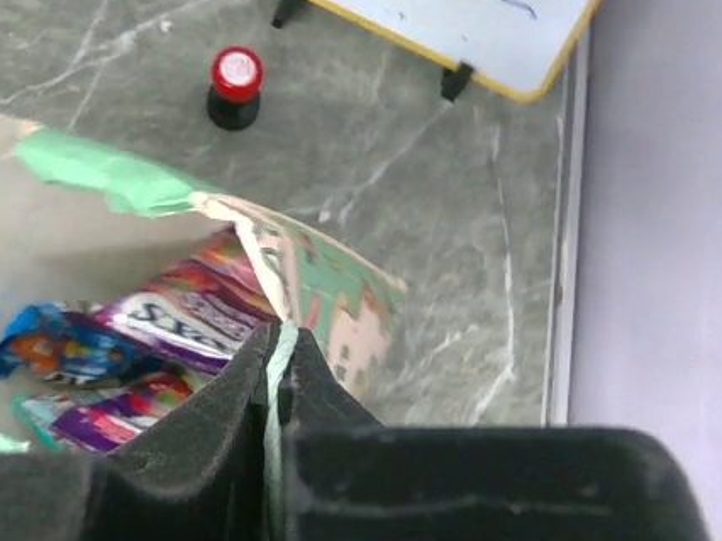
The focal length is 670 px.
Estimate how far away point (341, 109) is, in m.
0.538
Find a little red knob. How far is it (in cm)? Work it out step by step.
Location: (238, 65)
Opposite edges: (213, 85), (258, 91)
Size in pixels = √((258 − 213)² + (91 − 85)²) = 45 px
True size ≈ 3.1 cm
Distance = focal length × true size ÷ size in pixels = 670 × 3.1 ÷ 45 = 46.2 cm
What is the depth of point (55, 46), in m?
0.506
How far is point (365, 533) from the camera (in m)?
0.037
